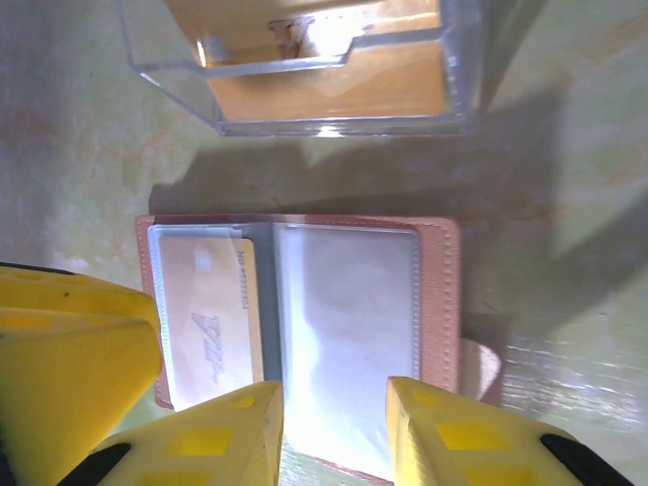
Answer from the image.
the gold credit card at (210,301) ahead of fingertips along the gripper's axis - 0.077 m
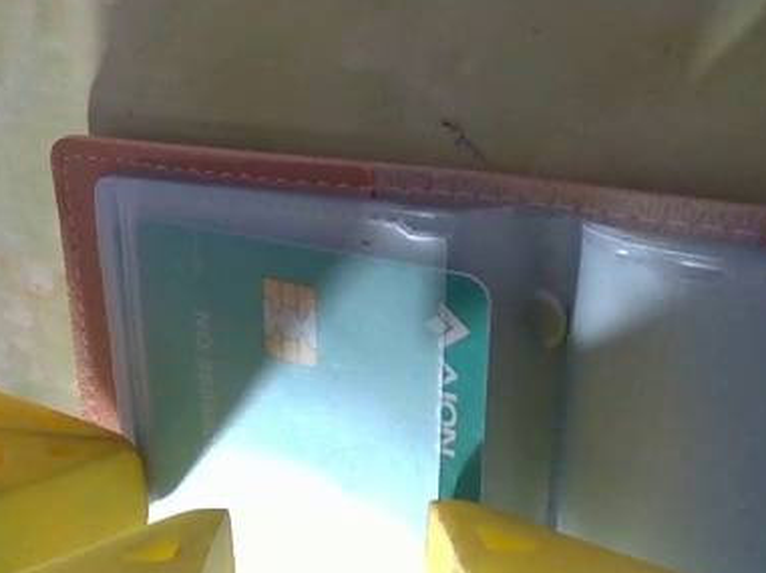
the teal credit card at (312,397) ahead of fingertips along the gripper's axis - 0.013 m
